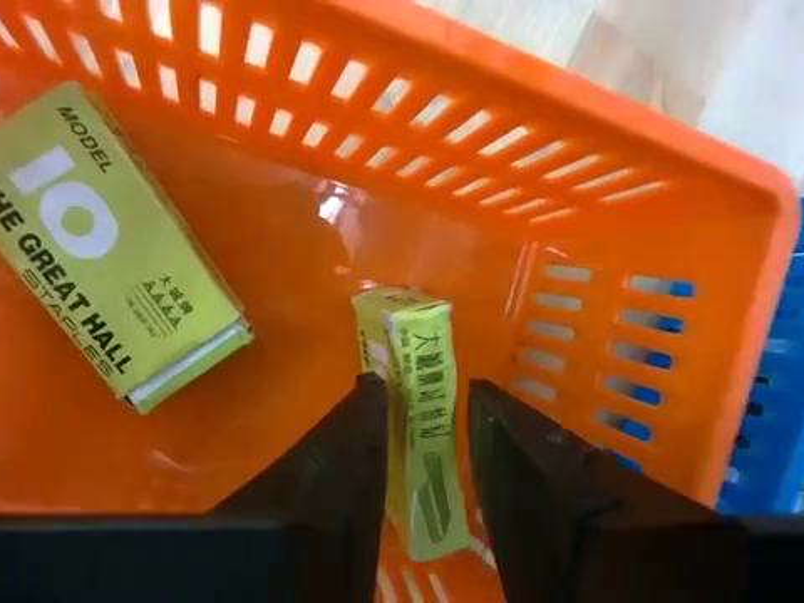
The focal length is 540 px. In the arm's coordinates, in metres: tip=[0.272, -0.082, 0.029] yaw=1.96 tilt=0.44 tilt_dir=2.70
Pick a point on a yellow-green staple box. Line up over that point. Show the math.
Yellow-green staple box: pixel (417, 421)
Going straight down, the gripper lands at: (430, 400)
Offset right in the picture ~ -0.006 m
Offset up in the picture ~ -0.002 m
Picture right, in the arm's axes = (cos(yaw), sin(yaw)) = (cos(1.96), sin(1.96)) = (-0.379, 0.925)
Picture up, in the arm's axes = (-sin(yaw), cos(yaw)) = (-0.925, -0.379)
Move = offset right * picture right + offset up * picture up = -0.006 * (-0.379, 0.925) + (-0.002) * (-0.925, -0.379) = (0.004, -0.005) m
New position = tip + move = (0.272, -0.082) + (0.004, -0.005) = (0.276, -0.087) m
Distance to move = sqrt(0.004**2 + (-0.005)**2) = 0.006 m
Lined up before moving (within 0.02 m)? 0.006 < 0.02, so yes
